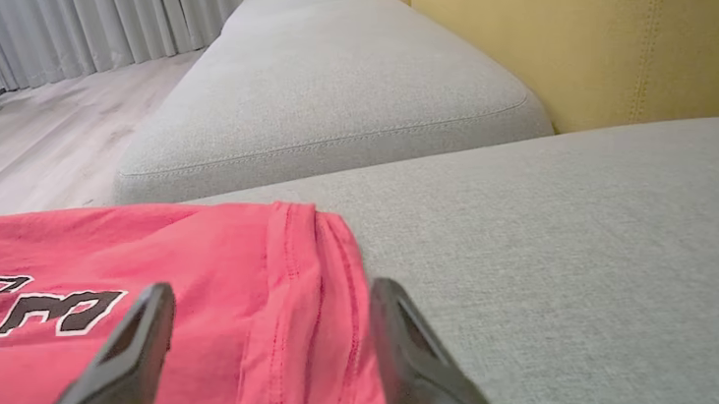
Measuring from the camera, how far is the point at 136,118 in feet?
6.749

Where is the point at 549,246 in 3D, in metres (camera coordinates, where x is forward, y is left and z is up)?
(0.270, -0.095, -0.024)

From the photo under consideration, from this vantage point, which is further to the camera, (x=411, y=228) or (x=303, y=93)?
(x=303, y=93)

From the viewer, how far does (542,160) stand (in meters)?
0.383

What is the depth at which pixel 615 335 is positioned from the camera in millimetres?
209

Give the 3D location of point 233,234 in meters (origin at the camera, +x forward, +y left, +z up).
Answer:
(0.257, 0.068, -0.017)

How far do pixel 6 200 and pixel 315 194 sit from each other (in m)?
1.564

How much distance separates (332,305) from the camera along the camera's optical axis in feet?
0.700

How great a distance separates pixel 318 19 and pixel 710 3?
806 millimetres

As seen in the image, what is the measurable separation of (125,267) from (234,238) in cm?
7.0

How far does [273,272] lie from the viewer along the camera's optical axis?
0.756 feet

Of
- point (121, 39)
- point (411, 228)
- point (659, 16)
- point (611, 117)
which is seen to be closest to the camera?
point (411, 228)

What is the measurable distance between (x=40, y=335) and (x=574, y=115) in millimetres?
585

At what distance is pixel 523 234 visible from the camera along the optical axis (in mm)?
282

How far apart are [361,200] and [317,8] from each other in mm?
1132

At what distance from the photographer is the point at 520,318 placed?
221mm

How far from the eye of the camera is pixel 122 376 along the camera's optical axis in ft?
0.249

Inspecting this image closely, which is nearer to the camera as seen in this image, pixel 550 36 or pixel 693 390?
pixel 693 390

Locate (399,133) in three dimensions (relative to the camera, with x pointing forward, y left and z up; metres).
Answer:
(0.584, -0.043, 0.077)

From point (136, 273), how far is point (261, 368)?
123 millimetres

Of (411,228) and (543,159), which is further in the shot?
(543,159)

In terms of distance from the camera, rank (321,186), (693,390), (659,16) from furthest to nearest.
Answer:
(659,16), (321,186), (693,390)

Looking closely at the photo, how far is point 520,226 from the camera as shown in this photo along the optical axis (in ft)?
0.954
